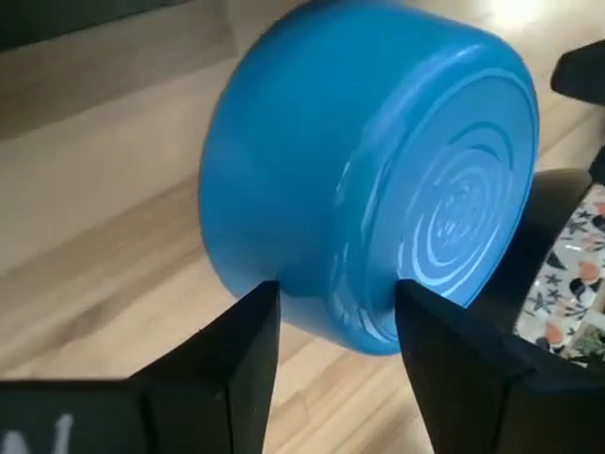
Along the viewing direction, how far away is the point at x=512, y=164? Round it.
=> approx. 0.13 metres
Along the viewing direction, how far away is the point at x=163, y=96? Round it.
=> approx. 0.10 metres
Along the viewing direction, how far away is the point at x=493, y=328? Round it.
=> approx. 0.08 metres
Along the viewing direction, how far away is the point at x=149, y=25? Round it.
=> approx. 0.09 metres
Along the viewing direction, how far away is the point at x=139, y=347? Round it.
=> approx. 0.12 metres
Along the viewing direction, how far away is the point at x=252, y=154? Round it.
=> approx. 0.10 metres
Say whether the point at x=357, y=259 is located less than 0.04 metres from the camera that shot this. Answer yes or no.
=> no
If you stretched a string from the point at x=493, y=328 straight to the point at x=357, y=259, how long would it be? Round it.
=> approx. 0.03 metres
